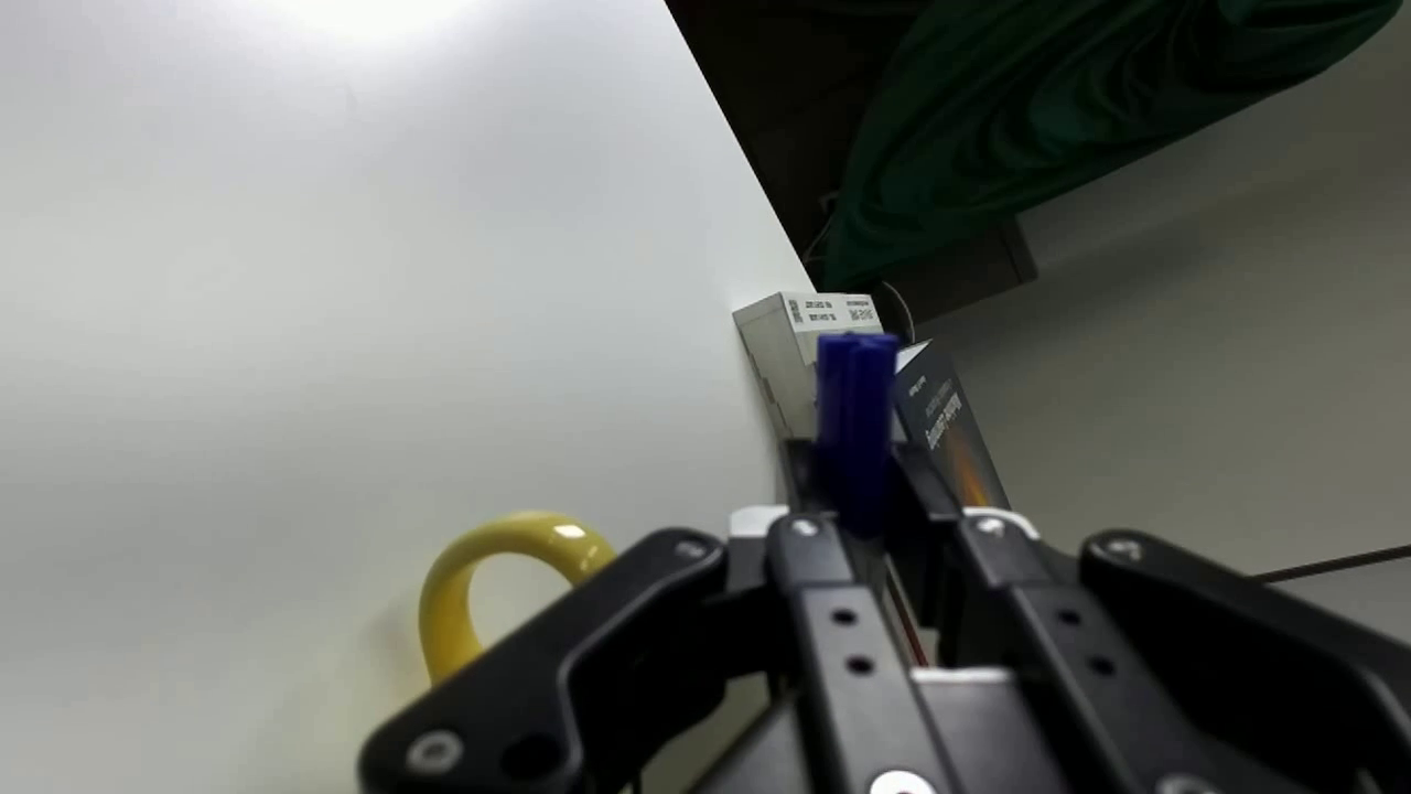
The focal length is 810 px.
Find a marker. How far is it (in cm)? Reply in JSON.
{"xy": [854, 407], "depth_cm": 14.8}
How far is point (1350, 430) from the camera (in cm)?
189.5
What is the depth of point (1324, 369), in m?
2.019
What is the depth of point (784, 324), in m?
0.480
